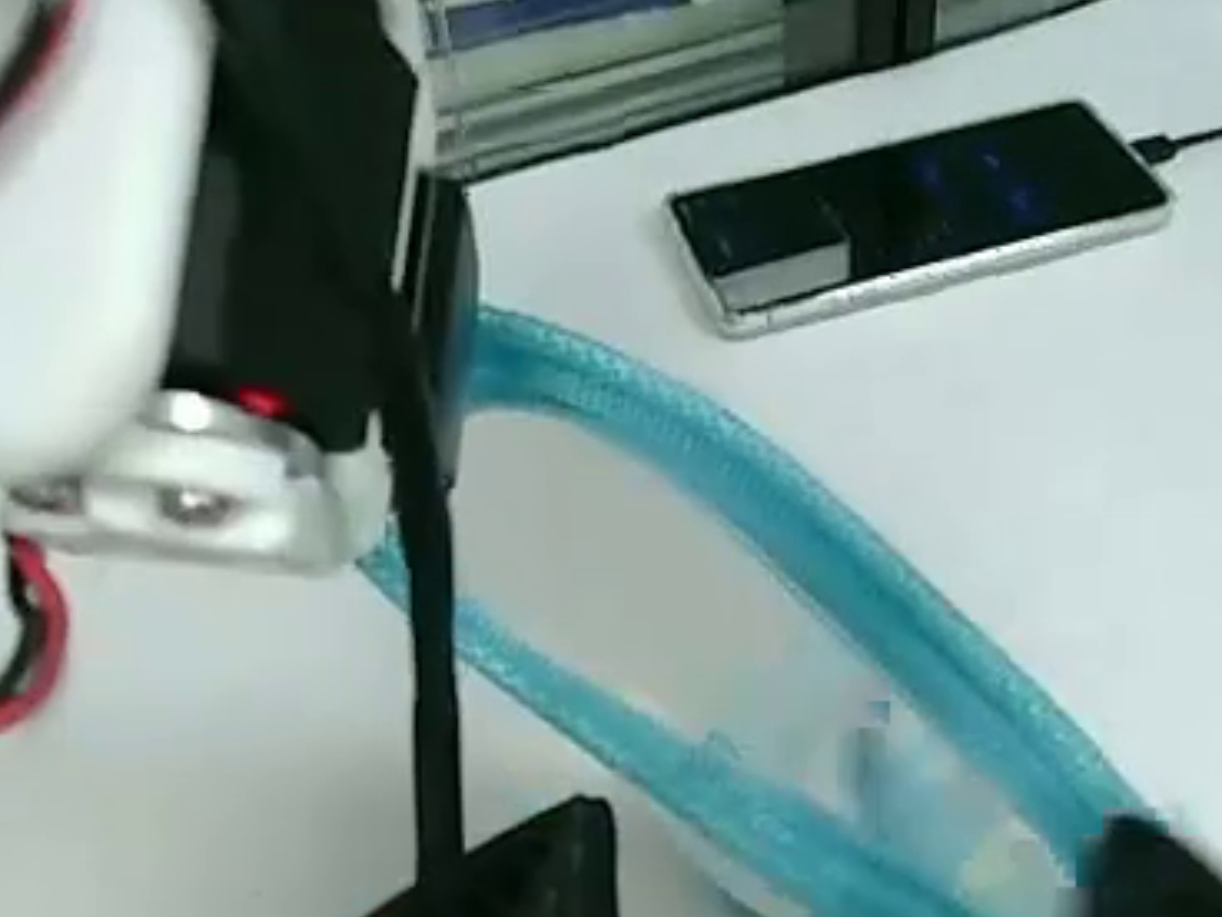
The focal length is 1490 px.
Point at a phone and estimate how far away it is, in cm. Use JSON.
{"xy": [911, 197], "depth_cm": 54.7}
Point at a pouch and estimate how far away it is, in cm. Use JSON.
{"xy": [745, 659], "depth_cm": 38.4}
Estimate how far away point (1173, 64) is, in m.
0.610
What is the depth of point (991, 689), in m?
0.184
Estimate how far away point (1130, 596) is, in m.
0.411
